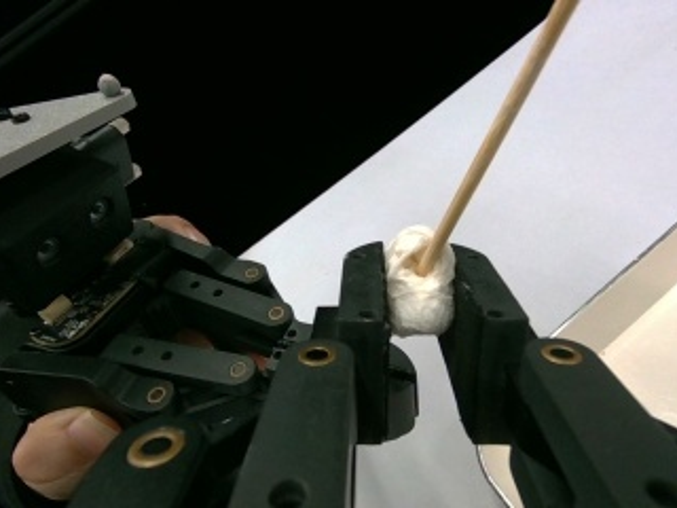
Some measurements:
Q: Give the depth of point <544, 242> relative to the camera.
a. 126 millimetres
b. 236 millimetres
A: b. 236 millimetres
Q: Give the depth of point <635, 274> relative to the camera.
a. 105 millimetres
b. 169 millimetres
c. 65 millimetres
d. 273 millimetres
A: b. 169 millimetres
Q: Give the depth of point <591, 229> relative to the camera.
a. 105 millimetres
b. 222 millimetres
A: b. 222 millimetres
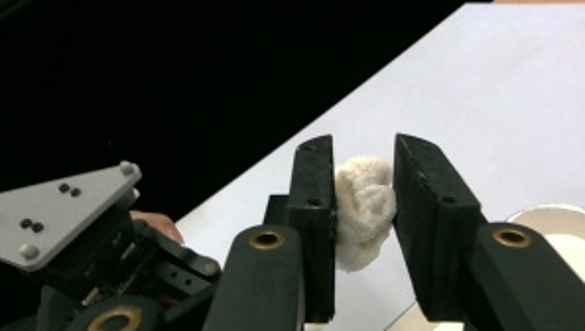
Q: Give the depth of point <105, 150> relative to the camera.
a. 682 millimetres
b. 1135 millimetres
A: b. 1135 millimetres
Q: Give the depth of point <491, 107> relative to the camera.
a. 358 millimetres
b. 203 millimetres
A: a. 358 millimetres
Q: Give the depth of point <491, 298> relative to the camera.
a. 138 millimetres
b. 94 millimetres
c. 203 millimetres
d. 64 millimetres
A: d. 64 millimetres
